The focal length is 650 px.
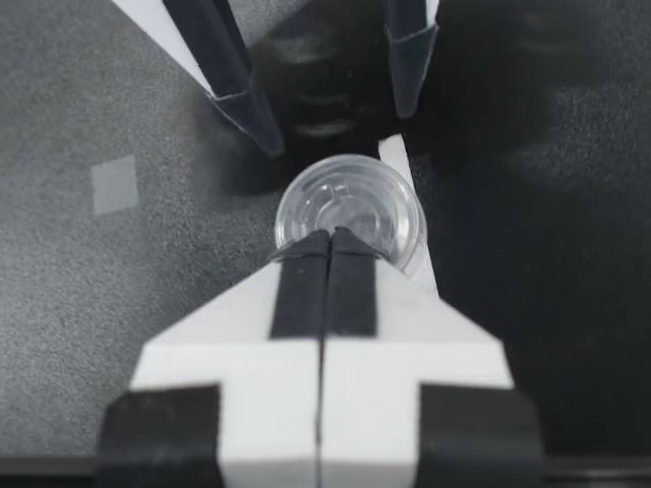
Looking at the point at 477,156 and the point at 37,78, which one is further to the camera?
the point at 37,78

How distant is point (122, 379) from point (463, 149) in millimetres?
144

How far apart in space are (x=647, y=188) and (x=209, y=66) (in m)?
0.139

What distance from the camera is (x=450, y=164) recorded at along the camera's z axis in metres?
0.220

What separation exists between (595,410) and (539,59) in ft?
0.382

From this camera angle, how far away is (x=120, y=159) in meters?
0.251

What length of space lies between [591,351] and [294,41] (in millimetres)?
151

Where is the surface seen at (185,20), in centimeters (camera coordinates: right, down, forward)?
(-3.3, -5.6, 15.6)

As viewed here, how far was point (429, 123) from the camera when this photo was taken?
0.736 ft

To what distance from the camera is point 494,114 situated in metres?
0.220

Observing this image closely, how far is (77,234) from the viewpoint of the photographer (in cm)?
24.8

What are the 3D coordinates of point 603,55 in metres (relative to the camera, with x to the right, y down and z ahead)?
(0.094, -0.066, 0.216)

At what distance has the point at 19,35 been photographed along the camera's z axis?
27.7cm

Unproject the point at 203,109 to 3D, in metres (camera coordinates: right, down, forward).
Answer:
(-0.045, -0.055, 0.247)

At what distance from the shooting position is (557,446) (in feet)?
0.632

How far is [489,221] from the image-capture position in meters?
0.213

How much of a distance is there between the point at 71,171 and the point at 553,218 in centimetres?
18.1

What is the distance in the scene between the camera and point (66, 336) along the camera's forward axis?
0.785ft

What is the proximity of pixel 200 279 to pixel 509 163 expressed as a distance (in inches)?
4.48

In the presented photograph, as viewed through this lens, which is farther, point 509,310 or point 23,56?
point 23,56

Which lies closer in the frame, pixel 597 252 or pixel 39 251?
pixel 597 252
